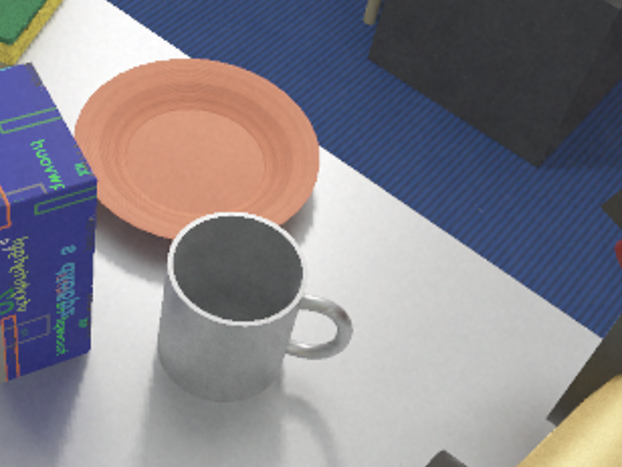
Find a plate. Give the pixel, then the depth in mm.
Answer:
[196, 144], 841 mm

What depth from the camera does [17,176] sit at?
57.5cm

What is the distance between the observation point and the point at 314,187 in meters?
0.814

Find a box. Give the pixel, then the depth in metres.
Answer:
(15, 217), 0.573 metres

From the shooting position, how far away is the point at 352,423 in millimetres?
720

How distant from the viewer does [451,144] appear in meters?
2.229

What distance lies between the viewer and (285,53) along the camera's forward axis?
2307 millimetres

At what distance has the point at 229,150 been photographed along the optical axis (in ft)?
2.765

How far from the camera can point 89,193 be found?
1.935 feet

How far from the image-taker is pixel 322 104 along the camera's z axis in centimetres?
223.5
